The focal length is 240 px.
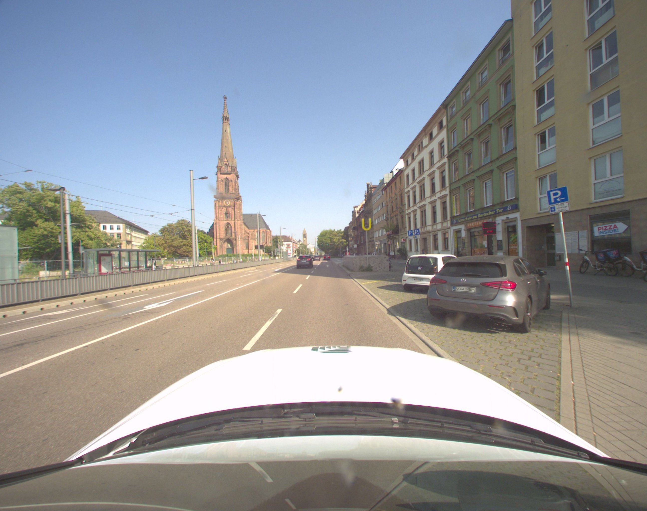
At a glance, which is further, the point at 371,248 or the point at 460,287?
the point at 371,248

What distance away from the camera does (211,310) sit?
6858 millimetres

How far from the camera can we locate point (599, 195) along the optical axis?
1188 cm

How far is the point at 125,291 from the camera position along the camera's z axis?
12791 mm

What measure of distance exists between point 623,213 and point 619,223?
1.49 ft

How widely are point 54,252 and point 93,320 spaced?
81851 millimetres

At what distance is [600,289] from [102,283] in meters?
20.6

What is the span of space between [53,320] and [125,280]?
762cm

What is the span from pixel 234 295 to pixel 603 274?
16510mm

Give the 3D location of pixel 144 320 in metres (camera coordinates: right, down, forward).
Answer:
(-4.46, 1.60, 5.90)

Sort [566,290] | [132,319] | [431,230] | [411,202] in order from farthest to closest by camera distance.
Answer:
1. [411,202]
2. [431,230]
3. [566,290]
4. [132,319]

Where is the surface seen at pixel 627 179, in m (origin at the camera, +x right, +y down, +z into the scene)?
(13.16, -3.22, 10.64)

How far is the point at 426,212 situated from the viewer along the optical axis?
31592mm

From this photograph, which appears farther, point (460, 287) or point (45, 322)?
point (45, 322)

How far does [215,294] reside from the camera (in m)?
9.96

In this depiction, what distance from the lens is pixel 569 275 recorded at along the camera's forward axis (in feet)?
37.9

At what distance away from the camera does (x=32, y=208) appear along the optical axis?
52.4 m

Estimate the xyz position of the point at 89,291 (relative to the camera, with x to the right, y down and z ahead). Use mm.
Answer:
(-11112, 1719, 11261)

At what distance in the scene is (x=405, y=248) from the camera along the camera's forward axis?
40251 millimetres

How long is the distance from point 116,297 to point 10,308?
3062 millimetres

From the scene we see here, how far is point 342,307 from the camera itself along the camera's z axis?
7.01m

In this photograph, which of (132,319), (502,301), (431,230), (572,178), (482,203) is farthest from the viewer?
(431,230)

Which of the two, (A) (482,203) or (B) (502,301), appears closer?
(B) (502,301)
